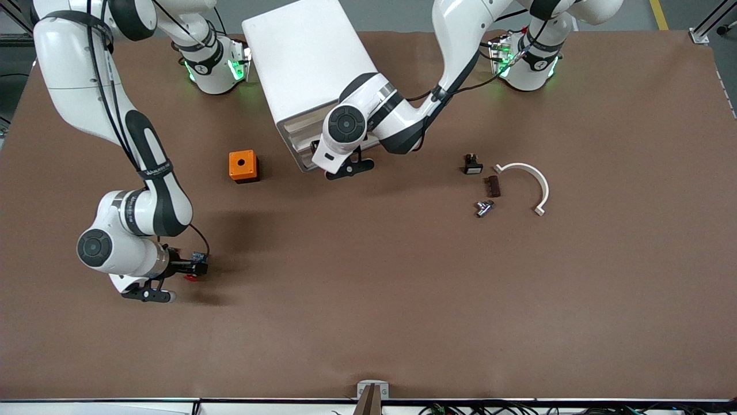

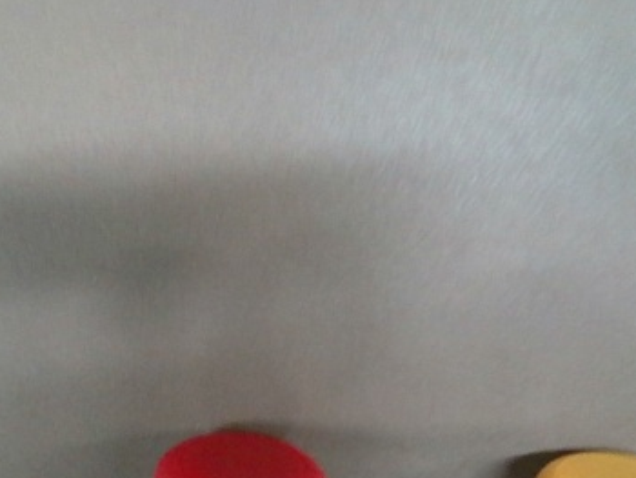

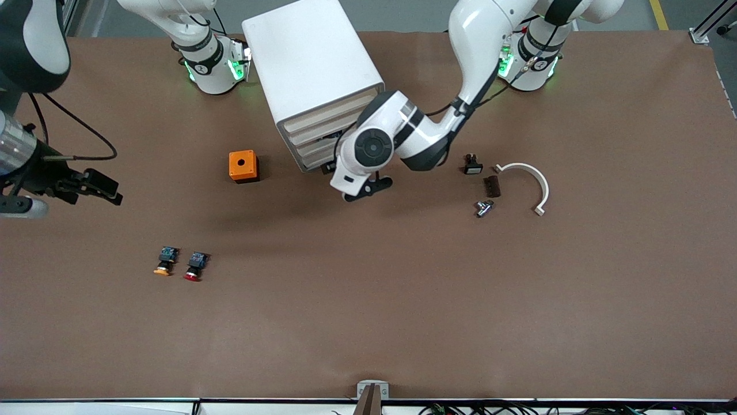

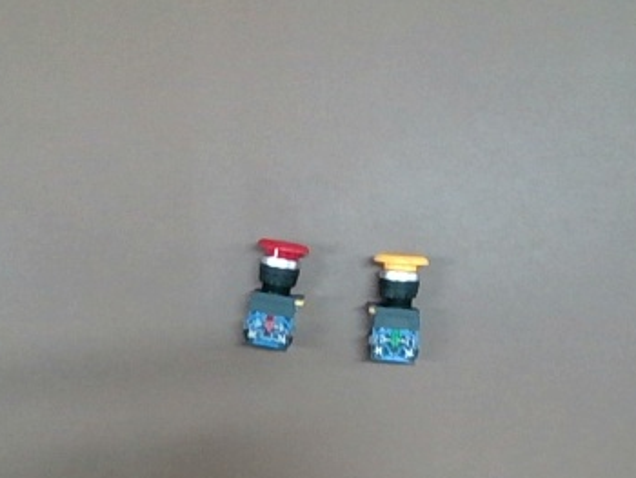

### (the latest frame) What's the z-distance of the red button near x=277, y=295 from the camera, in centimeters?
51.1 cm

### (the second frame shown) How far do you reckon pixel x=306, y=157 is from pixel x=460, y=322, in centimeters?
5.4 cm

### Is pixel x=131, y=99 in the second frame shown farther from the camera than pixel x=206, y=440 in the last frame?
No

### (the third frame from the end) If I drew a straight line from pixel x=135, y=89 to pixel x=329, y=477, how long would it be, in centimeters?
10.4 cm

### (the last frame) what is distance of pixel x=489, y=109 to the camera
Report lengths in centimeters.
53.3 cm

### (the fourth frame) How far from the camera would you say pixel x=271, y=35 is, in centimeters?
53.7 cm

